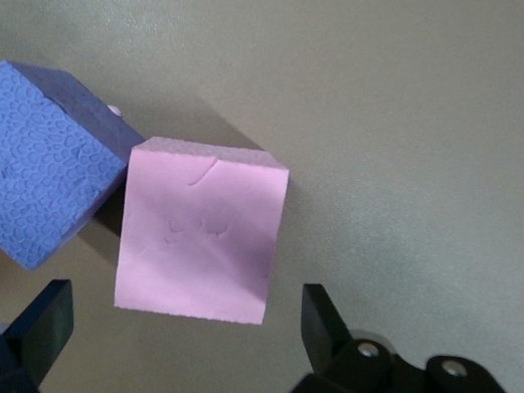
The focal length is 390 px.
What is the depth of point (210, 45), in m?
0.197
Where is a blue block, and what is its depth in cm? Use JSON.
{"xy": [31, 157], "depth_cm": 14.4}
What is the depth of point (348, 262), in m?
0.213
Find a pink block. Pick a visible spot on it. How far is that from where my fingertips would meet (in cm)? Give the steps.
Where the fingertips would meet: at (187, 303), depth ≈ 16.4 cm
Pink block: at (203, 204), depth ≈ 14.7 cm
Forward = object depth - fingertip depth = 14.7 - 16.4 = -1.7 cm
Right of the fingertips ≈ 0.7 cm
Down from the fingertips ≈ -4.4 cm
Distance = √(forward² + right² + down²) = √((-1.7)² + 0.7² + (-4.4)²) = 4.8 cm
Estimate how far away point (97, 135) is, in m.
0.148
